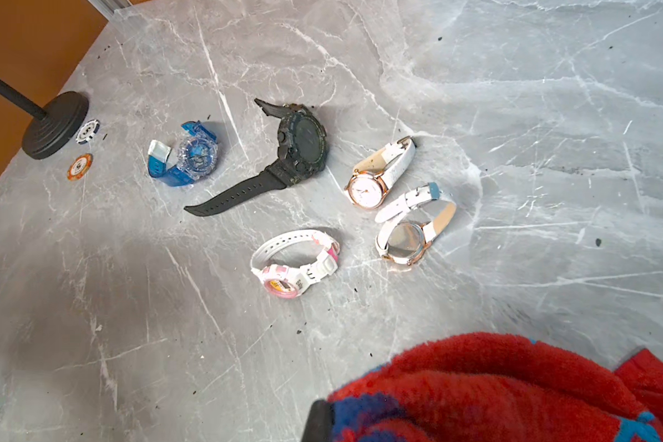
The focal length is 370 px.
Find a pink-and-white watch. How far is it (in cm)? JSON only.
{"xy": [286, 282], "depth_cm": 27.2}
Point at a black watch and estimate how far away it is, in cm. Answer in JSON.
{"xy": [300, 131], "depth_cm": 31.4}
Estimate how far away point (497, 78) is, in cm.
31.6
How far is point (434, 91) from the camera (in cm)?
33.5
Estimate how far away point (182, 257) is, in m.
0.36
